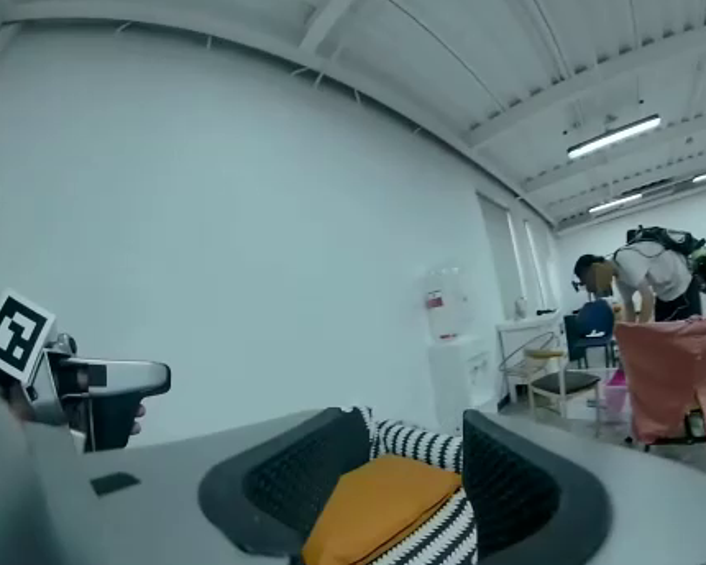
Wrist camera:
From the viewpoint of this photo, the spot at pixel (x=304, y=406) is 995 mm away.
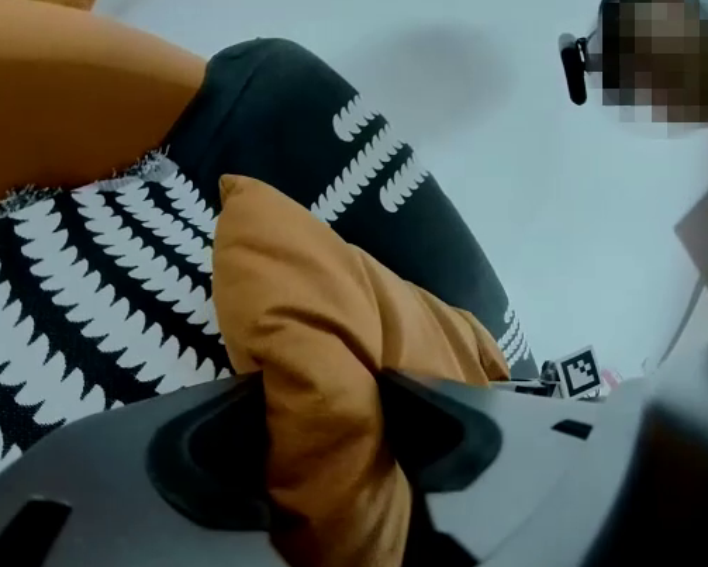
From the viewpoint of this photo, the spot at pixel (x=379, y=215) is 341 mm away.
